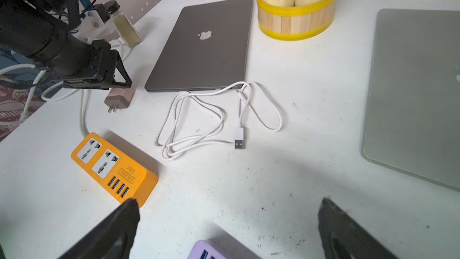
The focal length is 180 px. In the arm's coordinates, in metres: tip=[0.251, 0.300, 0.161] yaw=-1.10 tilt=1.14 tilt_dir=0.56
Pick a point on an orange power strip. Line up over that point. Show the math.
Orange power strip: at (123, 176)
Spot straight below the gripper: (252, 235)
Error right in the image ≈ -0.174 m
Error up in the image ≈ 0.064 m
Image right, in the arm's axes = (cos(yaw), sin(yaw)) = (cos(-1.10), sin(-1.10)) = (0.454, -0.891)
Image up, in the arm's axes = (-sin(yaw), cos(yaw)) = (0.891, 0.454)
Move = error right × image right + error up × image up = -0.174 × (0.454, -0.891) + 0.064 × (0.891, 0.454) = (-0.022, 0.184) m
New position = tip + move = (0.251, 0.300) + (-0.022, 0.184) = (0.229, 0.484) m
Distance to move = √((-0.022)² + 0.184²) = 0.185 m
Lined up already (within 0.02 m)? 0.185 ≥ 0.02, so no
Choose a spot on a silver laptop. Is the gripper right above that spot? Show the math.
Silver laptop: at (424, 129)
Spot straight below the gripper: (252, 235)
Error right in the image ≈ 0.225 m
Error up in the image ≈ 0.099 m
Image right, in the arm's axes = (cos(yaw), sin(yaw)) = (cos(-1.10), sin(-1.10)) = (0.454, -0.891)
Image up, in the arm's axes = (-sin(yaw), cos(yaw)) = (0.891, 0.454)
Move = error right × image right + error up × image up = 0.225 × (0.454, -0.891) + 0.099 × (0.891, 0.454) = (0.190, -0.156) m
New position = tip + move = (0.251, 0.300) + (0.190, -0.156) = (0.441, 0.144) m
Distance to move = √(0.190² + (-0.156)²) = 0.246 m
Lined up (within 0.02 m)? 0.246 ≥ 0.02, so no
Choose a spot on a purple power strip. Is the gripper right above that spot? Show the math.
Purple power strip: at (208, 256)
Spot straight below the gripper: (252, 235)
Error right in the image ≈ -0.044 m
Error up in the image ≈ -0.018 m
Image right, in the arm's axes = (cos(yaw), sin(yaw)) = (cos(-1.10), sin(-1.10)) = (0.454, -0.891)
Image up, in the arm's axes = (-sin(yaw), cos(yaw)) = (0.891, 0.454)
Move = error right × image right + error up × image up = -0.044 × (0.454, -0.891) + (-0.018) × (0.891, 0.454) = (-0.036, 0.031) m
New position = tip + move = (0.251, 0.300) + (-0.036, 0.031) = (0.215, 0.331) m
Distance to move = √((-0.036)² + 0.031²) = 0.048 m
Lined up (within 0.02 m)? 0.048 ≥ 0.02, so no
